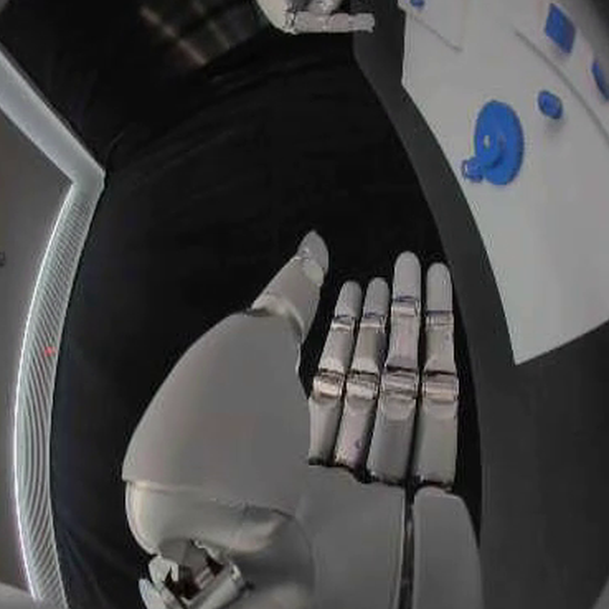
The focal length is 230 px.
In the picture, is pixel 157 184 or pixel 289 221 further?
pixel 157 184

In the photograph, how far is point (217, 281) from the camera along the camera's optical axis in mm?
737

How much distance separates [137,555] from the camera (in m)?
0.459

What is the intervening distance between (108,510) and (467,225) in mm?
1311

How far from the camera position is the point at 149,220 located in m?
0.905

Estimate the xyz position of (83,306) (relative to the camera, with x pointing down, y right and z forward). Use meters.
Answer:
(-0.030, -1.222, 0.870)

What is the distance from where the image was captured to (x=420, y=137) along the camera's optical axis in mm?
313

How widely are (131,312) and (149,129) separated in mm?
1001

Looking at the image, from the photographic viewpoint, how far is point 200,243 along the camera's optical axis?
2.614 ft

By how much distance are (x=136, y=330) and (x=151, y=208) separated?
1.684 ft

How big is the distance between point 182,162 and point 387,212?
98.9 cm

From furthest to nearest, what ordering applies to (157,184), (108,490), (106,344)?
(157,184) → (106,344) → (108,490)

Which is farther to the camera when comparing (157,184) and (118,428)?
(157,184)

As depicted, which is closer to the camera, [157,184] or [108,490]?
[108,490]

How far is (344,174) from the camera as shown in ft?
2.543

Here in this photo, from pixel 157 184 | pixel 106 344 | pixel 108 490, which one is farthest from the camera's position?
pixel 157 184

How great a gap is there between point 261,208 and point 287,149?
26.1 cm

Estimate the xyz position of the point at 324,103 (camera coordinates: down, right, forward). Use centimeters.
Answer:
(-76.0, 10.6, 91.5)

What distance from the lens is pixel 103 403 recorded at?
0.683 metres

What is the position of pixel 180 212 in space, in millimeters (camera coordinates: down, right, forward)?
(-339, -535, 869)

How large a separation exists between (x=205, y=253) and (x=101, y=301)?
26.09 inches

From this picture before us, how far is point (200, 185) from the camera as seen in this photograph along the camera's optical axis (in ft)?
2.920

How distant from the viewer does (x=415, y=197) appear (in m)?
0.688
